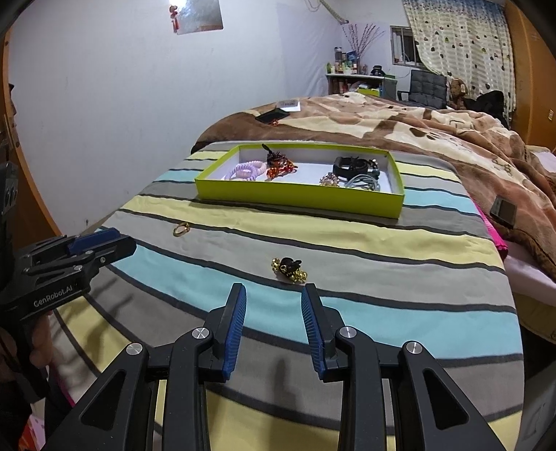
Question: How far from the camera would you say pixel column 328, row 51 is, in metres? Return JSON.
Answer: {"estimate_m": 2.010}

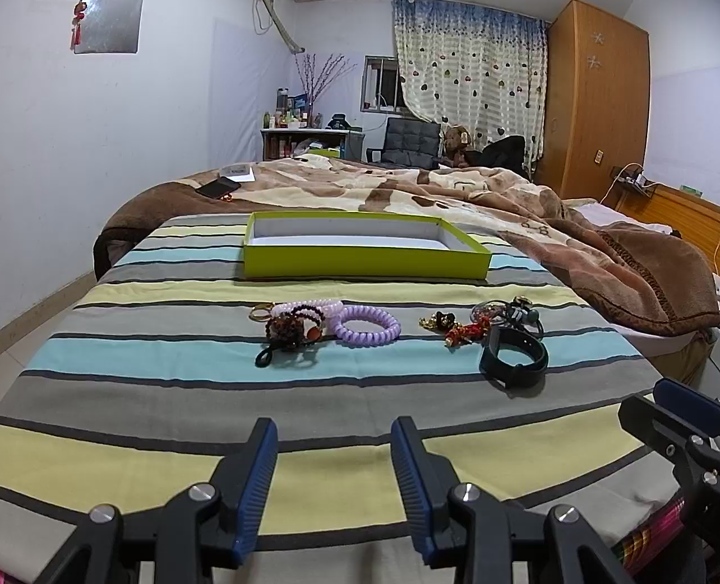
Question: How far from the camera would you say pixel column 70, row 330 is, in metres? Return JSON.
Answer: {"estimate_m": 0.215}

